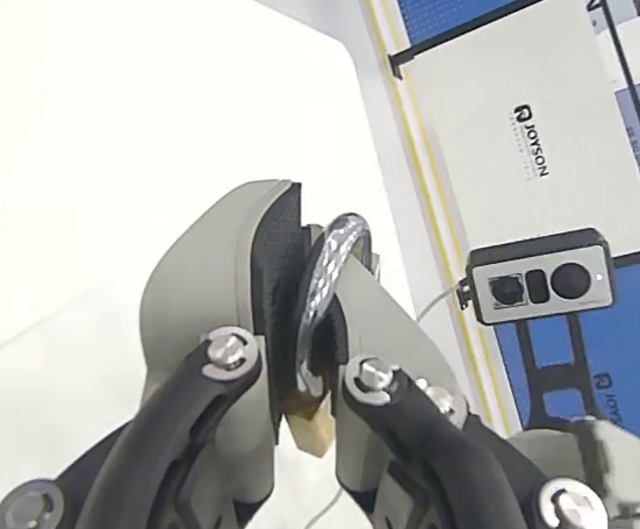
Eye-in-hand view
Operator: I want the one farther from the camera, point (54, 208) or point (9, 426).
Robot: That would be point (54, 208).
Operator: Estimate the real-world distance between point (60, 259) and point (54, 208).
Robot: Best guess: 0.1ft.
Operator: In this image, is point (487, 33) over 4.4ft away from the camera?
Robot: Yep
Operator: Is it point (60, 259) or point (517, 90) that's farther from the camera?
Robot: Point (517, 90) is the more distant one.
